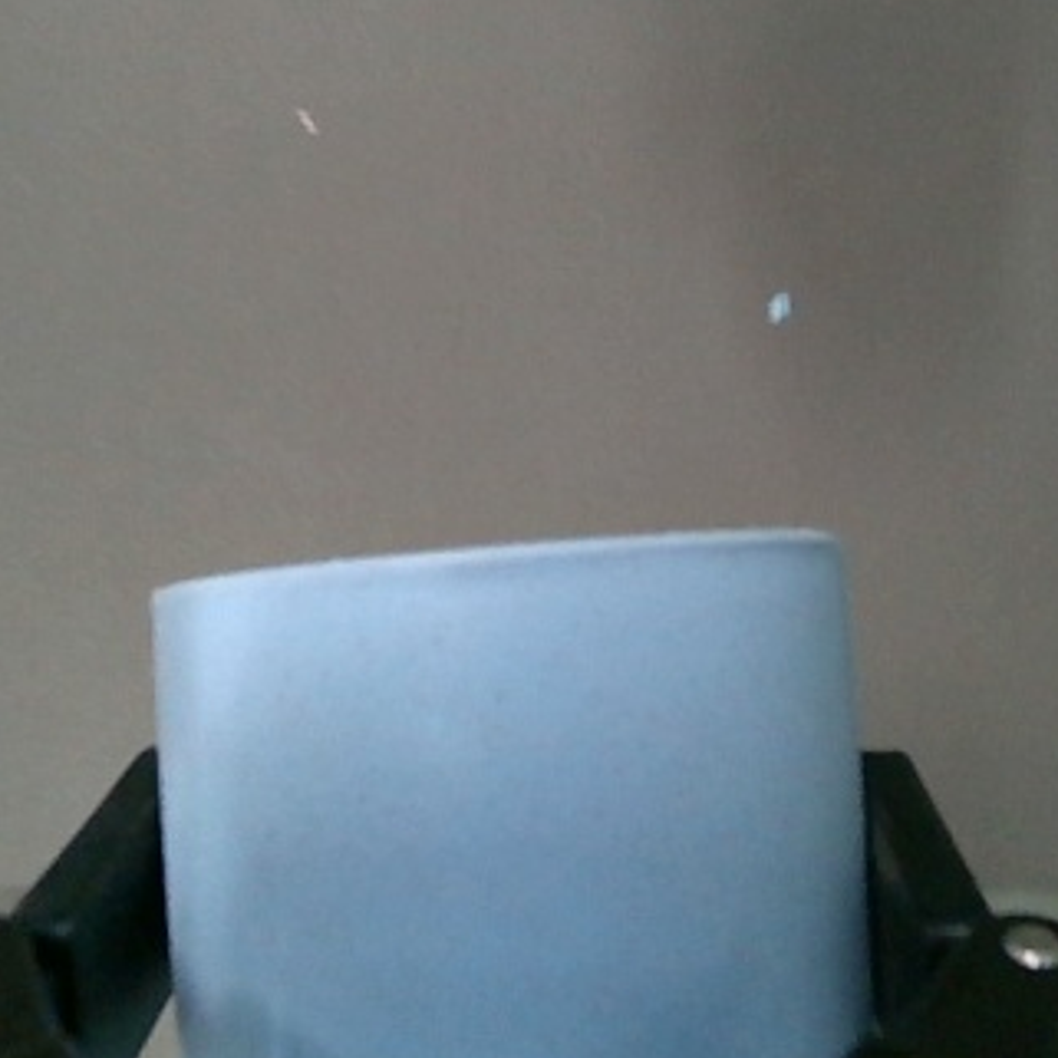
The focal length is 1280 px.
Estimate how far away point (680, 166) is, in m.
0.379
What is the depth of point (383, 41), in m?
0.376
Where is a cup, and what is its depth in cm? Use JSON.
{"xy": [515, 809], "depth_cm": 10.8}
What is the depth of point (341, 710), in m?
0.110
